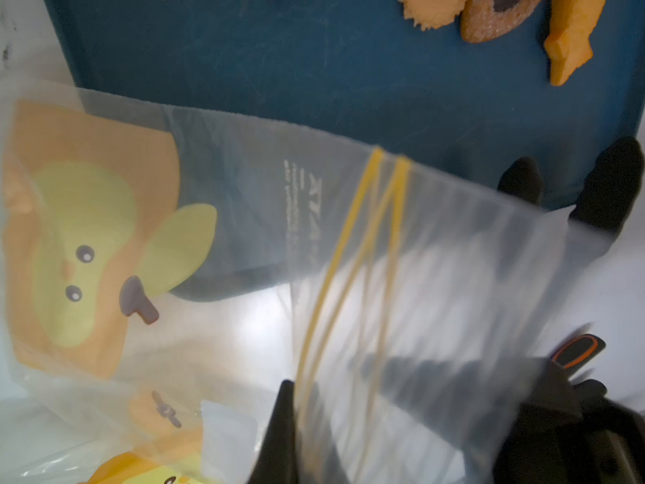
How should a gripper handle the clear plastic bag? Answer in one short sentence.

Pinch it gently by the edge so that the thin film doesn't tear or slip.

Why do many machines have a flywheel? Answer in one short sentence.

A flywheel stores rotational energy and helps keep the machine's speed steady.

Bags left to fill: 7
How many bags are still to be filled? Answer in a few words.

7 bags

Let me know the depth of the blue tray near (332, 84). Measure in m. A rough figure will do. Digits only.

0.16

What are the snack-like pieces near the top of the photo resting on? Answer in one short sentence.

They are resting on a dark blue surface that looks like a tray.

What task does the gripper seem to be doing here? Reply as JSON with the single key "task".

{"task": "handling a clear plastic bag, perhaps to pack food"}

